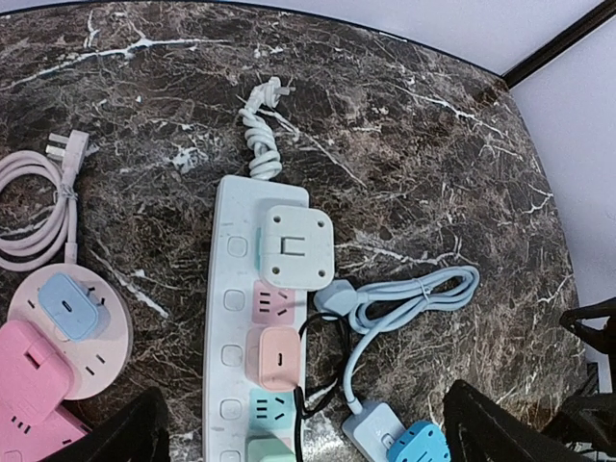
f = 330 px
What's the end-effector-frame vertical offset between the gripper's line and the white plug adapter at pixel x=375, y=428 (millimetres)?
Down by 175 mm
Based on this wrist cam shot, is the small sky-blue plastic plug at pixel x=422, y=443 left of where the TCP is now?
Nope
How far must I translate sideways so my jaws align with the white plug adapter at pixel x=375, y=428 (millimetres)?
Right by 64 mm
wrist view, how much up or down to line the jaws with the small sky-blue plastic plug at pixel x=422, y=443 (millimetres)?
Down by 188 mm
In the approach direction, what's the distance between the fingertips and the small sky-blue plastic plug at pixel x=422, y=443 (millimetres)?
84 mm
